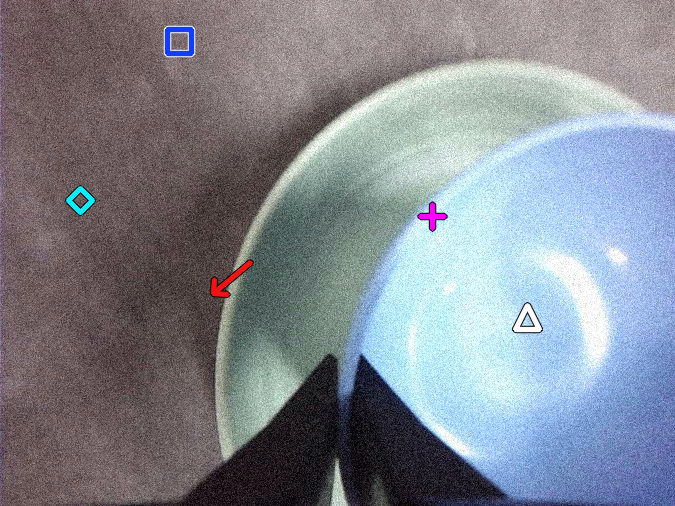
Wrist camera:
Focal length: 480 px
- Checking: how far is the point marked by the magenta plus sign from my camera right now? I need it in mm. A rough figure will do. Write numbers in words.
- One hundred ten millimetres.
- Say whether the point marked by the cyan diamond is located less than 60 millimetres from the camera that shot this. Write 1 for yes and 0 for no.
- 0
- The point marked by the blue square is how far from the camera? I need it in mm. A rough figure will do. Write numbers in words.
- One hundred sixty-five millimetres.
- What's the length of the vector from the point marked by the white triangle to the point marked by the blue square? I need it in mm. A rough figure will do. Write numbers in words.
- One hundred fifty-two millimetres.
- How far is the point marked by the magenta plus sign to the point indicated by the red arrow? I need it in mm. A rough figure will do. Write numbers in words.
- Eighty-three millimetres.
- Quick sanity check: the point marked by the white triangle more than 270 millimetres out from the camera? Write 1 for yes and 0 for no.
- 0
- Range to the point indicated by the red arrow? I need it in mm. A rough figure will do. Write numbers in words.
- One hundred fifty-nine millimetres.
